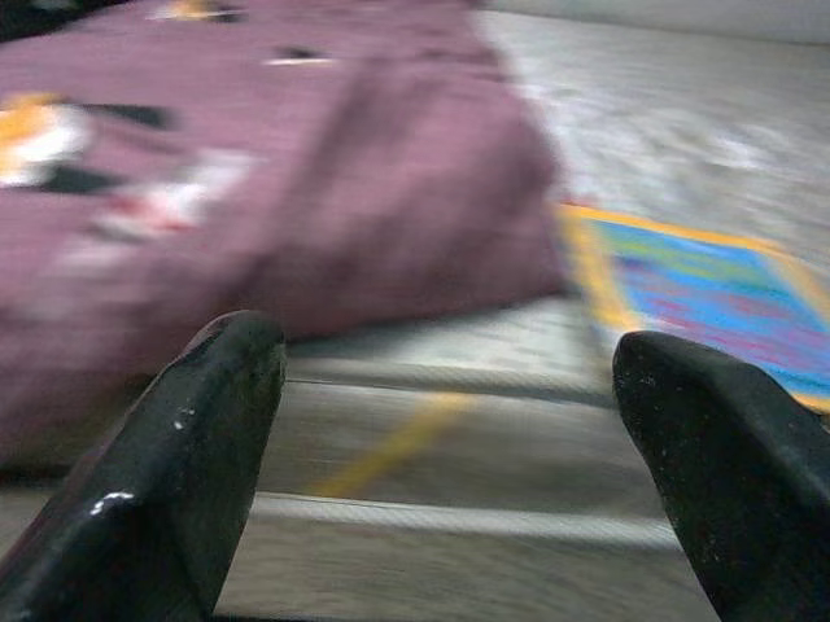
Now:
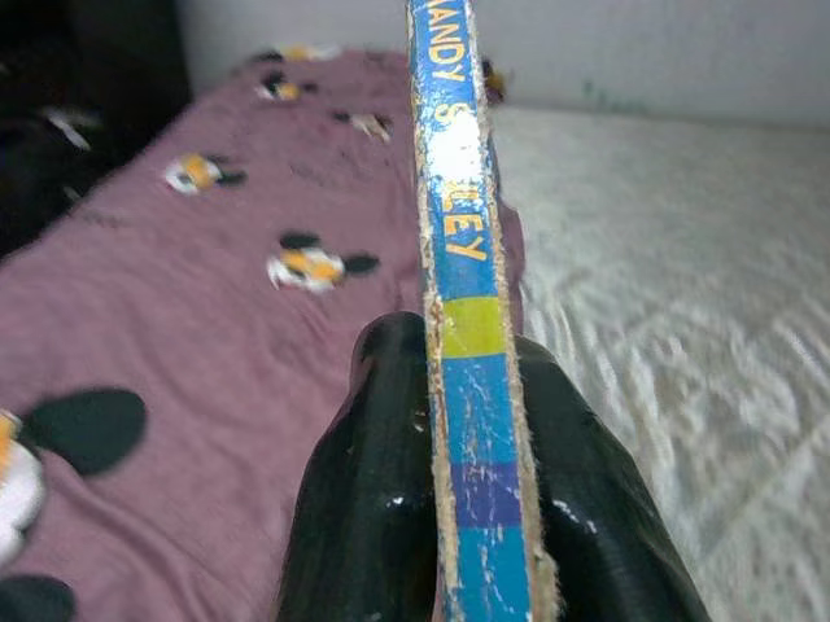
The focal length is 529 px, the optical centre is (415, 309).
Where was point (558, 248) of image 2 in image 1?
[546, 78]
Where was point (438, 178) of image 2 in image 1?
moved
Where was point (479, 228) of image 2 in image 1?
out of view
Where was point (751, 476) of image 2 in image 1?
[728, 185]
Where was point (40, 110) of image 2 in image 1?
out of view
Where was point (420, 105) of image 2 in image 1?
out of view
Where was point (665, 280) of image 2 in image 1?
[646, 99]
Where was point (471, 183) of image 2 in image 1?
out of view
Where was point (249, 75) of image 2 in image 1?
out of view
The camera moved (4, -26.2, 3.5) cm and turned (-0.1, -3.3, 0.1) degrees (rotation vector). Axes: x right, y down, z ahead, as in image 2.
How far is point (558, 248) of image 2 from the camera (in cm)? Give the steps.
Match in image 1: (546, 78)
Lens distortion: small
Corrected for the turn = (546, 78) rotated by (0.1, 3.3, -0.1) degrees = (579, 73)
Parallax in y = 73 - 248 = -175 px
Pixels from centre = 73 - 309 = -236 px
Depth = (focal length * move down - pixels from centre * move ahead) / parallax = (529 * (-26.2) - (-236) * 3.5) / (-175) = (-13859.8 - (-826)) / (-175) = -13033.8 / (-175) = 74.5 cm
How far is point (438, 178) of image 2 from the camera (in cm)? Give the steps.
Match in image 1: it moved, so can't triangulate
Depth by eye ~ 7.1 cm
